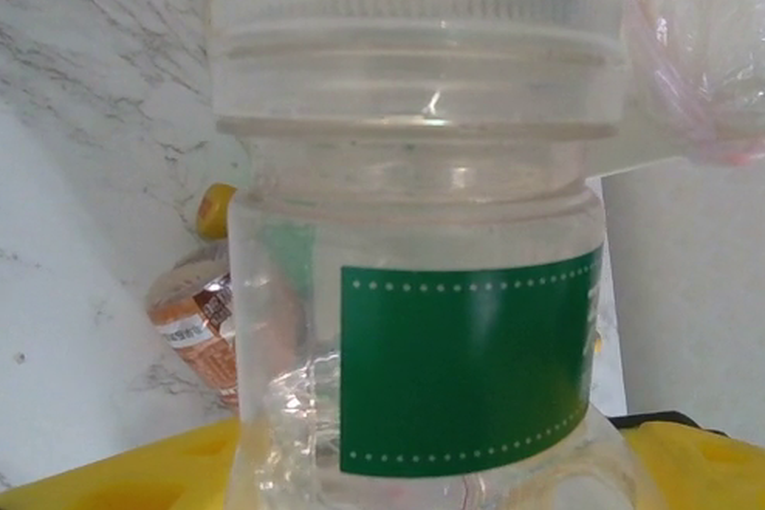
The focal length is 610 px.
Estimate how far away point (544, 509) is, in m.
0.078
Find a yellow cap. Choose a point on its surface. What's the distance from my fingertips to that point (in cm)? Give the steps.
Where the fingertips would meet: pixel (462, 451), depth: about 9.5 cm
Yellow cap: pixel (212, 214), depth: about 31.8 cm
Ahead = object depth - fingertip depth = 31.8 - 9.5 = 22.3 cm
Right of the fingertips: about -12.9 cm
Down from the fingertips: about -5.5 cm
Total distance = sqrt(ahead^2 + right^2 + down^2) = sqrt(22.3^2 + (-12.9)^2 + (-5.5)^2) = 26.3 cm
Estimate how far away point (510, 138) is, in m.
0.075
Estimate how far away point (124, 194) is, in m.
0.309
